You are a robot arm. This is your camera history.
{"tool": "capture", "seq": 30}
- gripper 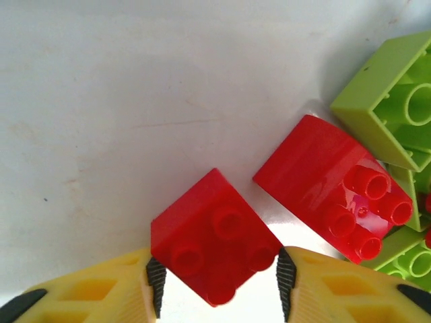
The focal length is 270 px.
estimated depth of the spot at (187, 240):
7.9 cm
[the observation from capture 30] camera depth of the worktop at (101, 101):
8.1 cm
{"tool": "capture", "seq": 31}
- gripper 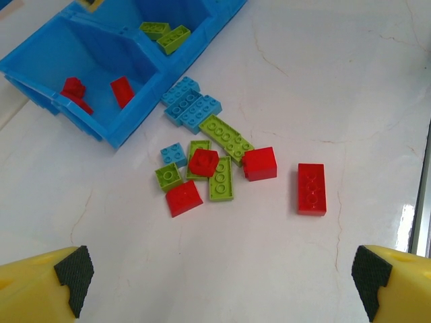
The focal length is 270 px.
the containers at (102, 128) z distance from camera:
38.4 cm
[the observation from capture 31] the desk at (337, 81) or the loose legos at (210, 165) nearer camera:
the loose legos
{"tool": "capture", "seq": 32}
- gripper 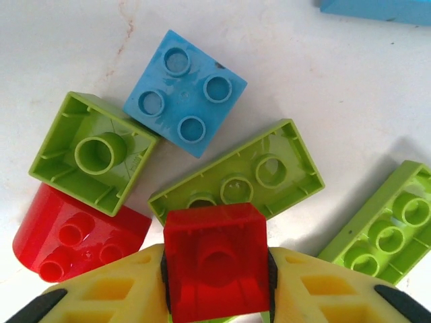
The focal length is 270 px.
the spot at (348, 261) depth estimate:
11.7 cm
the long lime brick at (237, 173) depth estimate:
10.5 cm
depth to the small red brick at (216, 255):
7.8 cm
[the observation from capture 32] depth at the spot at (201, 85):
9.0 cm
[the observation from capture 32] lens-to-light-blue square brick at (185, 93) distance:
9.0 cm
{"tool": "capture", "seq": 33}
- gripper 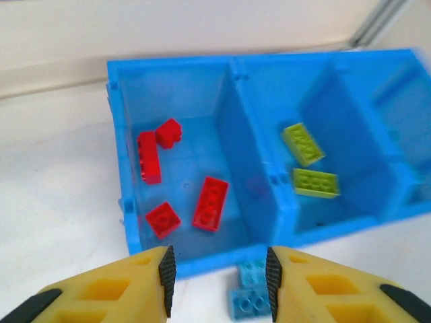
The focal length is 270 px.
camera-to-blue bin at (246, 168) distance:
31.8 cm
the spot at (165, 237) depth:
32.4 cm
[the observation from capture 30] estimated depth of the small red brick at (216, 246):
8.1 cm
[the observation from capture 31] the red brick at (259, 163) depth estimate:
34.7 cm
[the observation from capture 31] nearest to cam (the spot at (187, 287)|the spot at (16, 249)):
the spot at (187, 287)
